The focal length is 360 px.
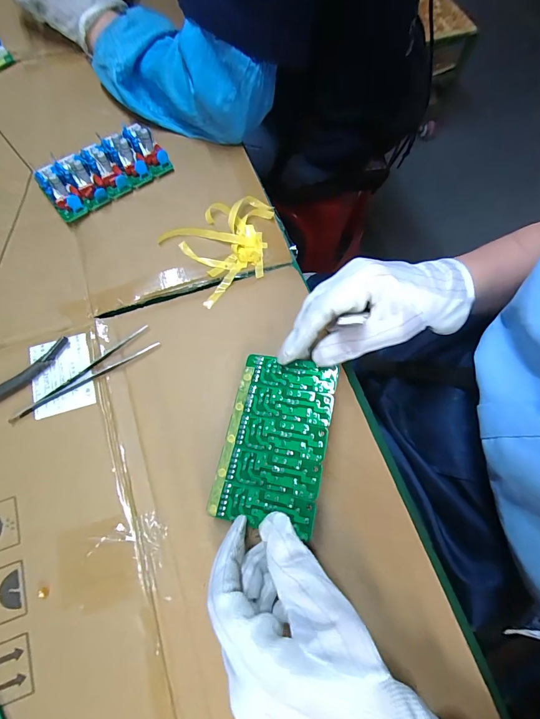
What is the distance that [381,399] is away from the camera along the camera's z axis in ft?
1.394

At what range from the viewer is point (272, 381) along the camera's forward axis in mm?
289

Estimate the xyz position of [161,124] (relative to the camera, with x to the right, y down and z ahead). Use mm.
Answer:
(-124, -271, 409)

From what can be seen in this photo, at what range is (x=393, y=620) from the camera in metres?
0.250

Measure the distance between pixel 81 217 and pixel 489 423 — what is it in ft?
1.416

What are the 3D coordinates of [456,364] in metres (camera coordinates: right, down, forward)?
(0.202, 0.006, 0.386)

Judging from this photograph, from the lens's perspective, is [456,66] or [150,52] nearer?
[150,52]

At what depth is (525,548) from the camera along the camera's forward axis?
25.3 centimetres

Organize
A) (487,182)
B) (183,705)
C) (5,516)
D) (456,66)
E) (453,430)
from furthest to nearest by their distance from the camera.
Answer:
(487,182) > (456,66) > (453,430) > (5,516) > (183,705)

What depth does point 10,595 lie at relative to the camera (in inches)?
10.00

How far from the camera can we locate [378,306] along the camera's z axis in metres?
0.265

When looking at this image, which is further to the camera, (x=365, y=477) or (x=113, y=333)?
(x=113, y=333)

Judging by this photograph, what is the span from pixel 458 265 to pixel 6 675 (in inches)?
17.54

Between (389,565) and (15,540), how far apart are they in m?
0.280

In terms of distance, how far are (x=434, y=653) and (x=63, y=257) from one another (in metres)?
0.456

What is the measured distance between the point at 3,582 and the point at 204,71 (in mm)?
467

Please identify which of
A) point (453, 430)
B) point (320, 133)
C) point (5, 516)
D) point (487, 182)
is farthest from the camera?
point (487, 182)

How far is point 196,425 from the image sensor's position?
30.0cm

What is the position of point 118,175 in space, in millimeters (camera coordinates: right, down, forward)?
(-156, -191, 367)

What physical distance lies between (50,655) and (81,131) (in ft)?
1.686

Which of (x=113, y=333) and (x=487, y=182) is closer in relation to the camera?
(x=113, y=333)

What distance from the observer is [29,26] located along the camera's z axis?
46.6cm

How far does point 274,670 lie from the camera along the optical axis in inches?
6.46
